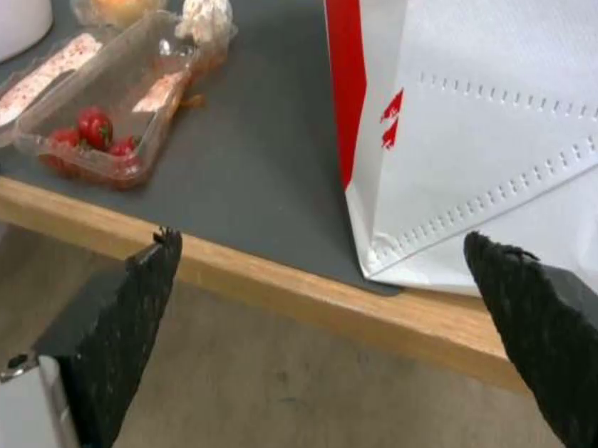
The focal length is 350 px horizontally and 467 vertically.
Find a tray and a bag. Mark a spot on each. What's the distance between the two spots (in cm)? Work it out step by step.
Tray: pixel (137, 78), depth ≈ 34.0 cm
Bag: pixel (487, 100), depth ≈ 15.3 cm
Difference across the image ≈ 25.4 cm
Depth difference = 34.0 − 15.3 = 18.7 cm
Total distance = √(difference across the image² + depth difference²) = √(25.4² + 18.7²) = 31.5 cm
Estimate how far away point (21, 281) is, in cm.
115.7
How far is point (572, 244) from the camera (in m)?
0.173
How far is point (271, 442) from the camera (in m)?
0.883
